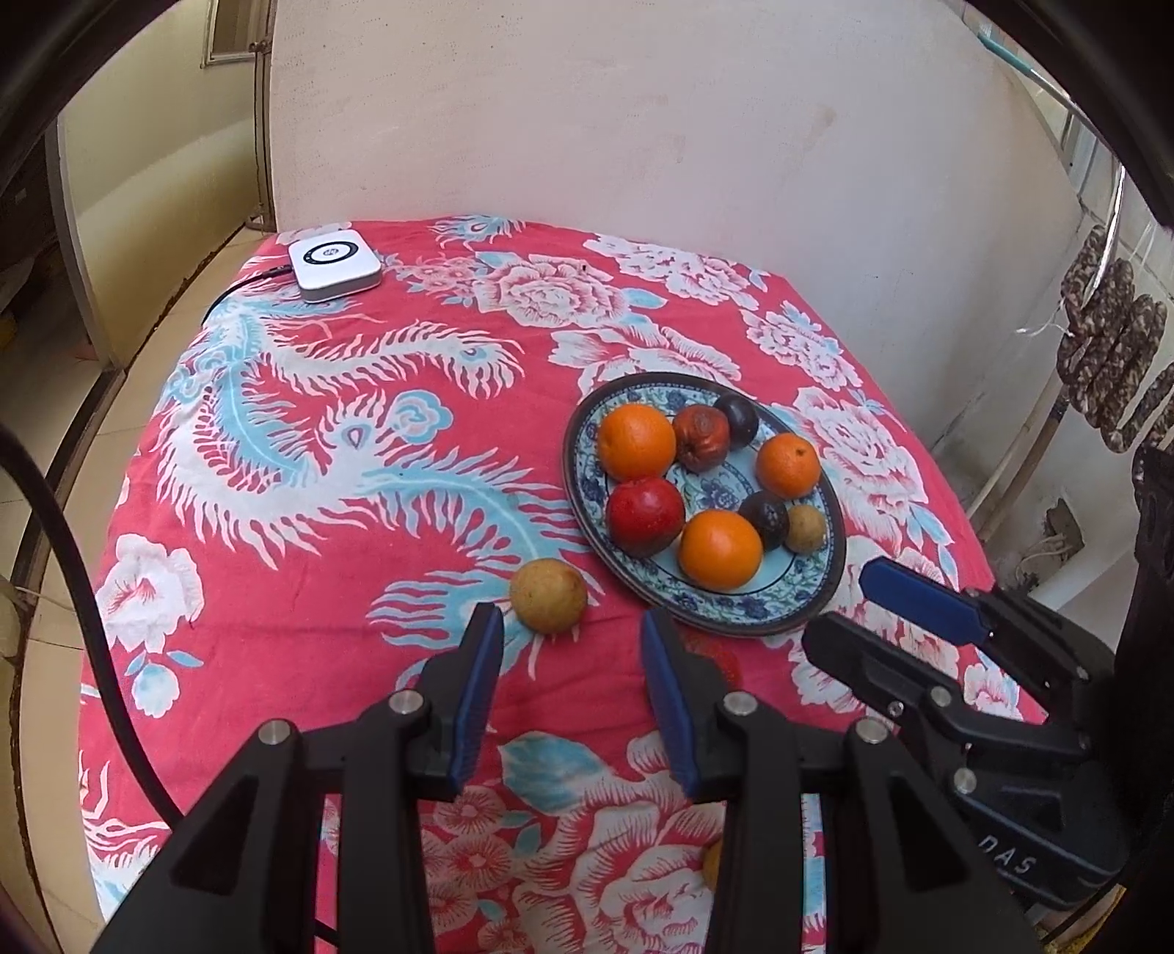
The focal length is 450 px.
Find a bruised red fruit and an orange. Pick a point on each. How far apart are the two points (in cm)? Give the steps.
Bruised red fruit: pixel (646, 511), depth ~ 16.1 cm
Orange: pixel (719, 555), depth ~ 16.0 cm
Difference in the image plane ~ 3.3 cm
Depth difference = 16.1 - 16.0 = 0.1 cm
Straight-line distance = sqrt(difference in the image plane**2 + depth difference**2) = sqrt(3.3**2 + 0.1**2) = 3.3 cm
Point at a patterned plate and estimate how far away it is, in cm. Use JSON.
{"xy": [789, 588], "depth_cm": 18.3}
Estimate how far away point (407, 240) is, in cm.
31.3
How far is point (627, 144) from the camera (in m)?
0.311
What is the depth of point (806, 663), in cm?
16.8
